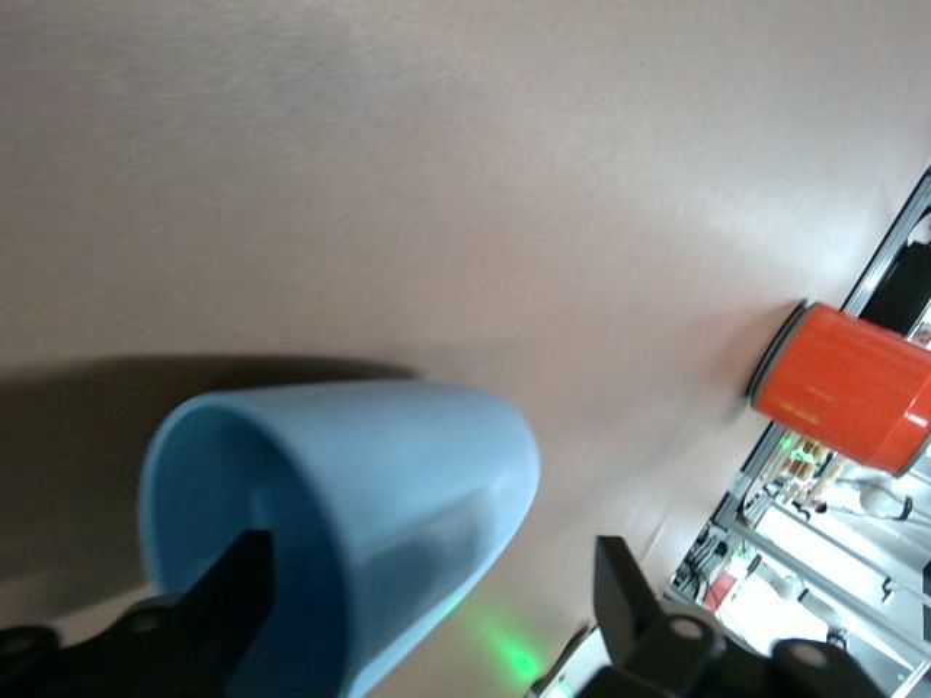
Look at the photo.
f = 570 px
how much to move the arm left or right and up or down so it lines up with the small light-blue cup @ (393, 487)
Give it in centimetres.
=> Left: 1 centimetre, up: 4 centimetres
